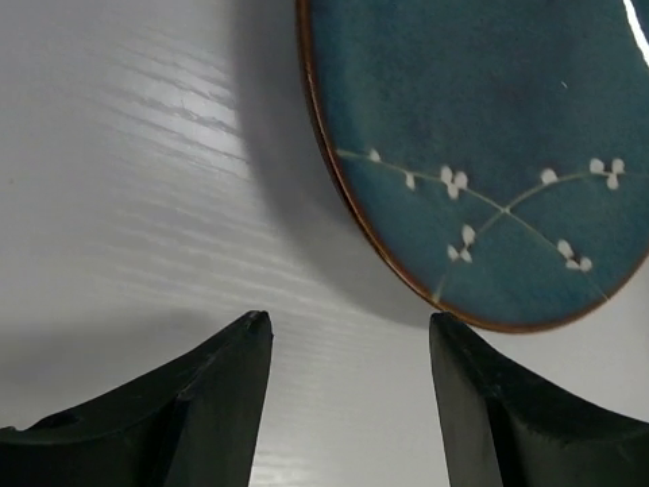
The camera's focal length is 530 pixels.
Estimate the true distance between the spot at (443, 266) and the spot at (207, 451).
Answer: 11.6 cm
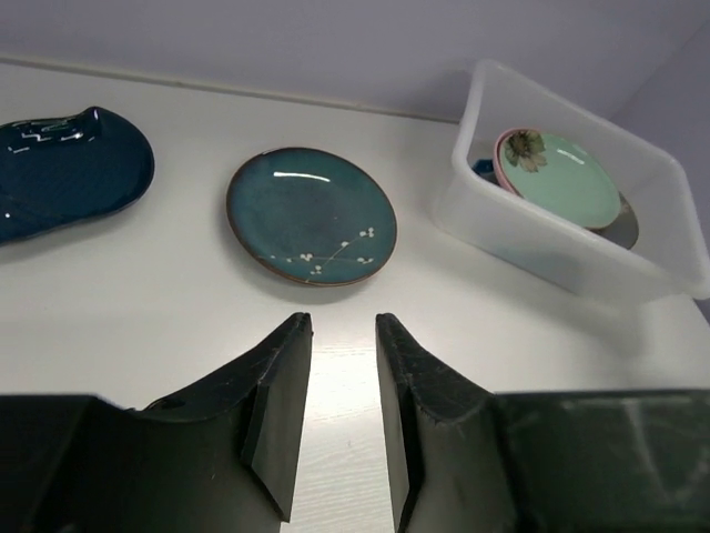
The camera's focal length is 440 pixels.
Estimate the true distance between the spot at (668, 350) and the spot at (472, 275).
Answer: 33.7 cm
